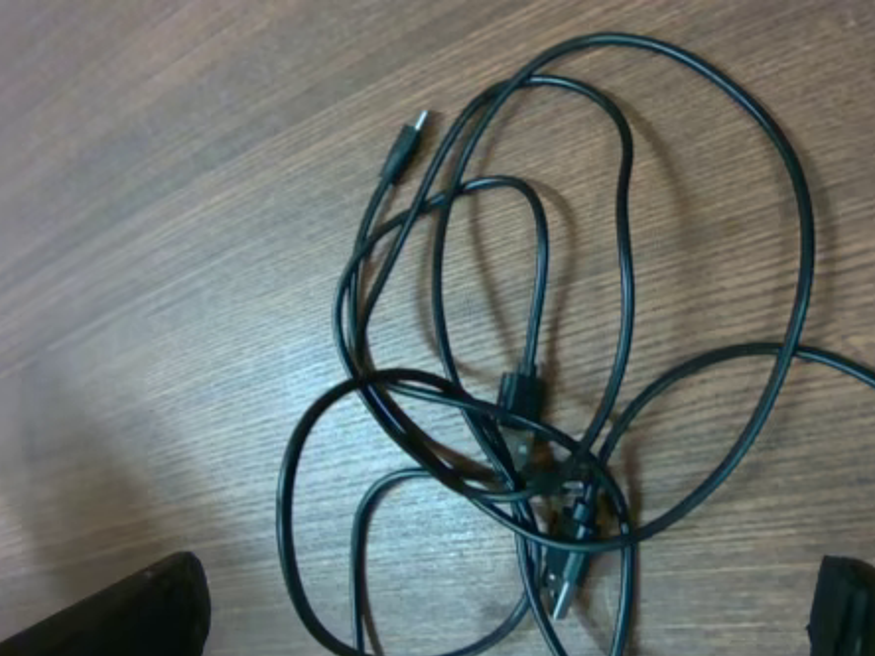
Self-check: in my camera frame, up or down to aim at the small plug @ [401, 154]?
Answer:
Up from the camera's view.
Measured only along the gripper's pointing direction, how far away from the fingertips is the small plug @ [401, 154]?
Answer:
Something like 16.4 cm.
Relative to where the hand is now, is the small plug @ [401, 154] left or right?
Answer:
Hmm, left.
